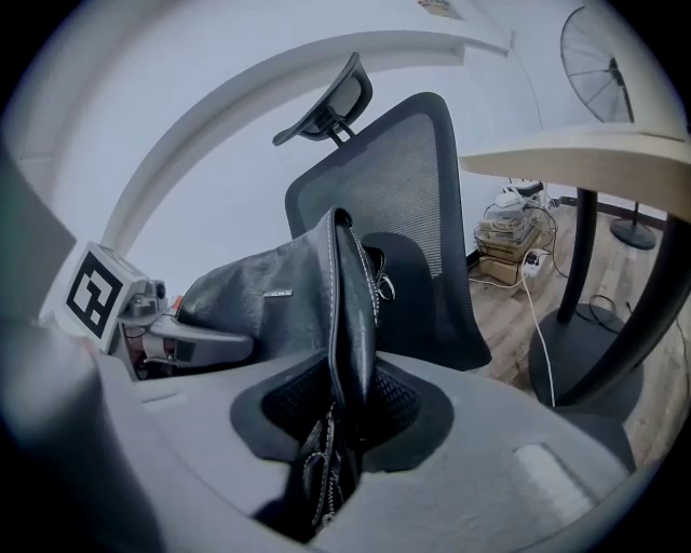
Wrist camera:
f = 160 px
**So how far away from us is the spot at pixel 365,400 in this picture, in cm? Format: JSON**
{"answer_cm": 7.9}

**So how far away from us is the spot at pixel 343,245 in this picture, in cm? Format: JSON**
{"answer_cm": 11.0}

**So how far away from us is the spot at pixel 461,311 in this picture, in cm? Format: JSON**
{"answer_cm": 21.7}

**So how far away from us is the spot at pixel 433,348 in this picture, in cm? Format: JSON**
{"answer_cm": 26.0}

**So how far away from us is the spot at pixel 267,153 in this picture, in cm? Format: JSON**
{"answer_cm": 57.4}

**So how far away from us is the spot at pixel 342,183 in this picture, in cm? Format: JSON**
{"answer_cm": 37.5}

